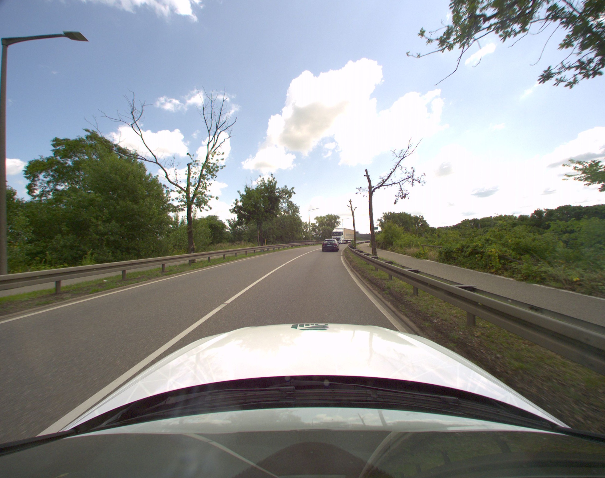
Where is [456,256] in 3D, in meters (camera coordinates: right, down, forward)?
(6.28, 0.77, 9.52)

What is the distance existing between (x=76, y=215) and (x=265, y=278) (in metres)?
13.2

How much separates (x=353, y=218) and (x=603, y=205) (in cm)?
1851

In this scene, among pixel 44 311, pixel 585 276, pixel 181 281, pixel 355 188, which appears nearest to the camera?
pixel 44 311

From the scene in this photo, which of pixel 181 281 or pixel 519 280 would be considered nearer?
pixel 519 280

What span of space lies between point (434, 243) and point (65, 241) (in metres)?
21.4

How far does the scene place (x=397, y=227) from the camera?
22.3 meters

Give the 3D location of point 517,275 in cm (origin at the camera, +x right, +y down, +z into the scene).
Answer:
(629, 111, 674)

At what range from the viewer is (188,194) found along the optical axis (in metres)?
12.8

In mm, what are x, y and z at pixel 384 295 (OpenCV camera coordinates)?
(1973, 1453, 5737)

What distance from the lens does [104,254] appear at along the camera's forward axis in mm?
13727

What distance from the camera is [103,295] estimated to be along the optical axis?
620 centimetres

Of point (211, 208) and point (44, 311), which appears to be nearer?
point (44, 311)

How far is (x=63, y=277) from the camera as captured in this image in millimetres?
5830

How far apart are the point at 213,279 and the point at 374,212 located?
872cm

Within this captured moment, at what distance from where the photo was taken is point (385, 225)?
22.9 m

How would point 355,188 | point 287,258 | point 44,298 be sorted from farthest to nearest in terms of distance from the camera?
1. point 287,258
2. point 355,188
3. point 44,298

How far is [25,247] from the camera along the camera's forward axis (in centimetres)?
1262

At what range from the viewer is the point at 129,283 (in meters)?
7.47

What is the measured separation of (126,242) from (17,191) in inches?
196

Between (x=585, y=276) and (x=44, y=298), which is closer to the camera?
(x=585, y=276)

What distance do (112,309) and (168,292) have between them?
1.55m

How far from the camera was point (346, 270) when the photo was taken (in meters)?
11.0
